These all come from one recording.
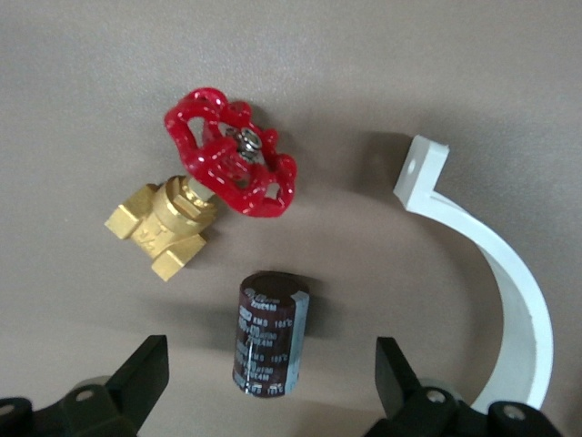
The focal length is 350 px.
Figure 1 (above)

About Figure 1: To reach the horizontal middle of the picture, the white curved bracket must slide left.
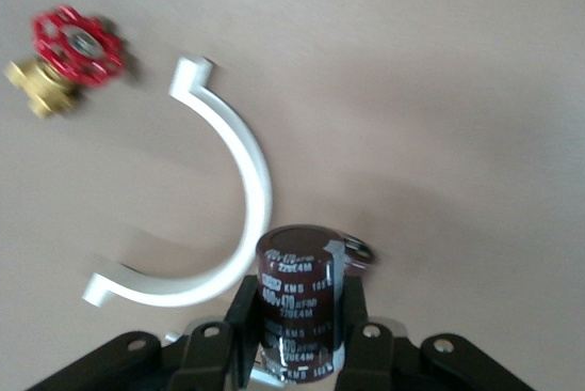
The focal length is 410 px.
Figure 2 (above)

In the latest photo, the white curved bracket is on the left.
